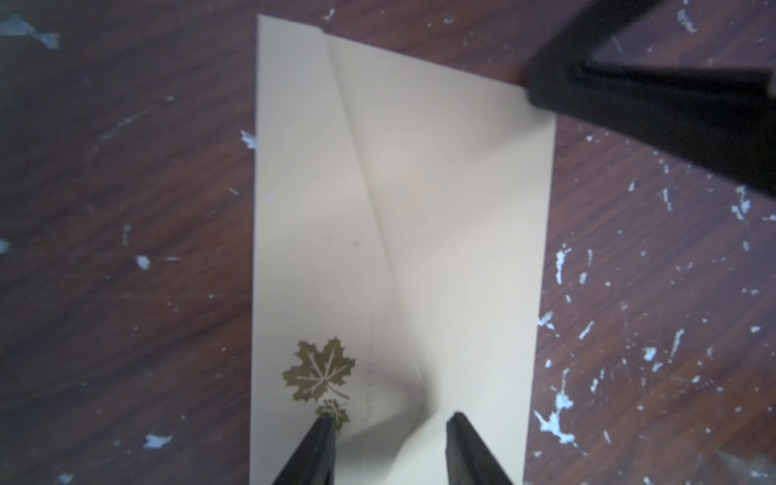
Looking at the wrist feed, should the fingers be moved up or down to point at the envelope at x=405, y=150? up
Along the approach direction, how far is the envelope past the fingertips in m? 0.04
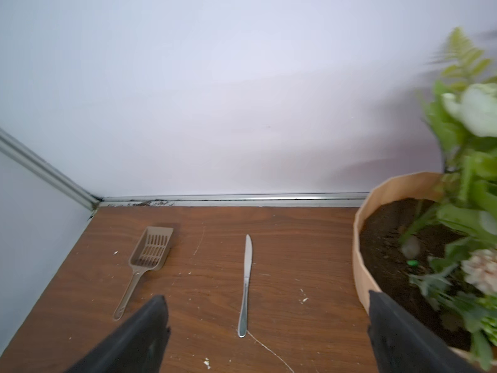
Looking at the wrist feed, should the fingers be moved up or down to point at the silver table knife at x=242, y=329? down
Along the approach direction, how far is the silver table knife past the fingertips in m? 0.18
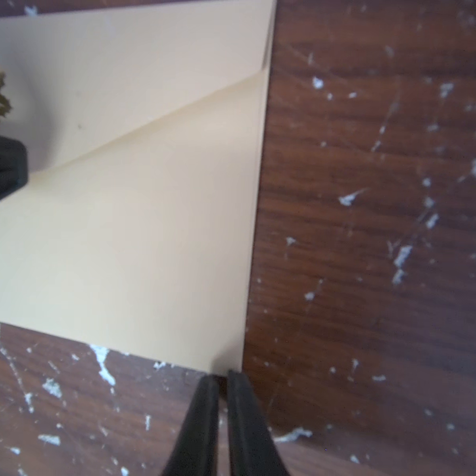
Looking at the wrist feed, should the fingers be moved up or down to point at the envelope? up
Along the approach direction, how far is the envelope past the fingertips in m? 0.02
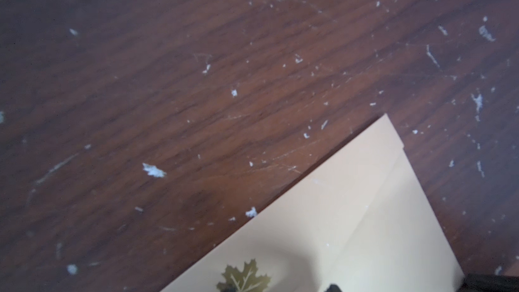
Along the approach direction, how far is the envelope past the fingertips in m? 0.02
